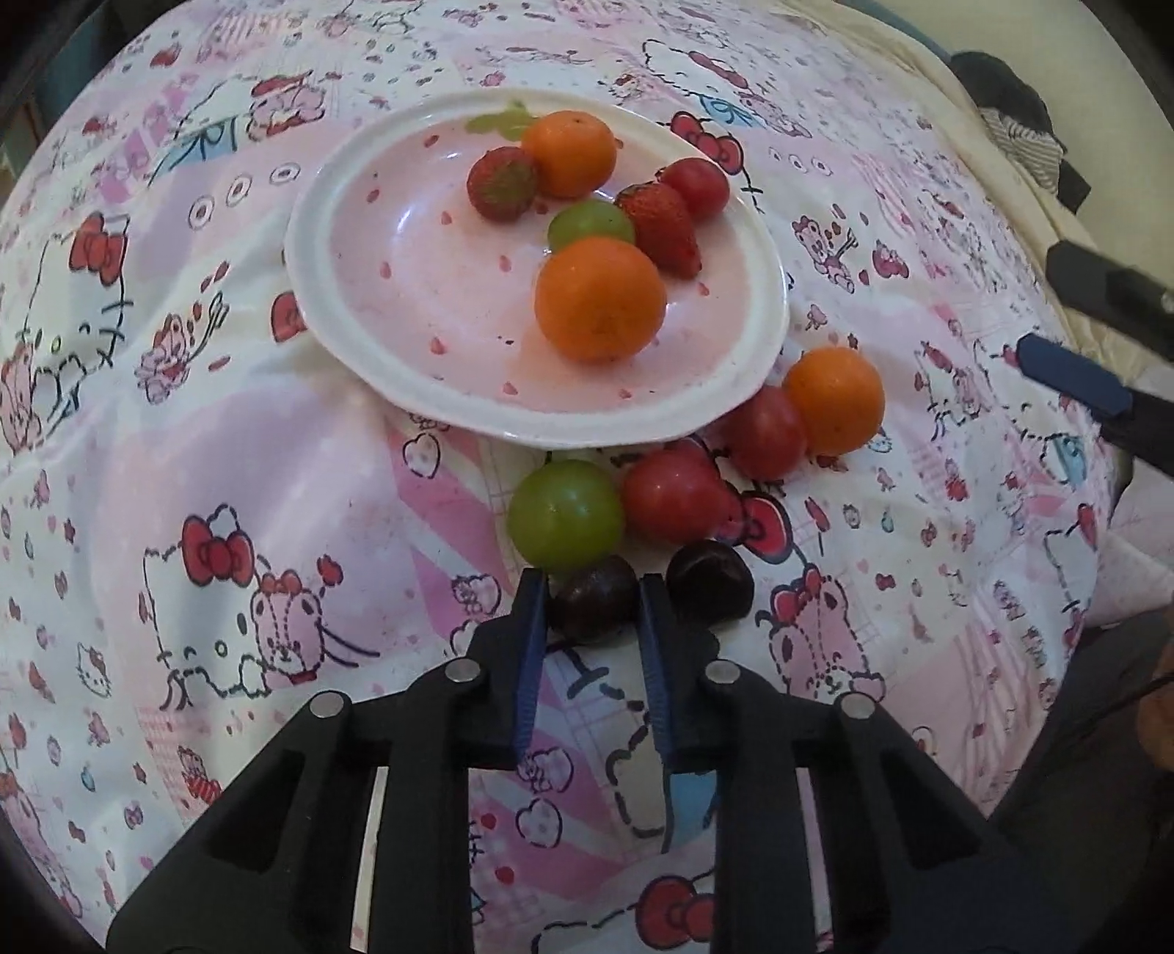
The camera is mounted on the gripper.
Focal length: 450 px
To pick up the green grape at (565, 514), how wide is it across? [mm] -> 32 millimeters.
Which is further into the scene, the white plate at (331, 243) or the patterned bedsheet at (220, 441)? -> The white plate.
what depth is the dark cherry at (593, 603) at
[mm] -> 111 millimeters.
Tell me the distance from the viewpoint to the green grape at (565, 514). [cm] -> 12 centimeters.
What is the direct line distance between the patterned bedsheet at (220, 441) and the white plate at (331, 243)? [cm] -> 8 centimeters.
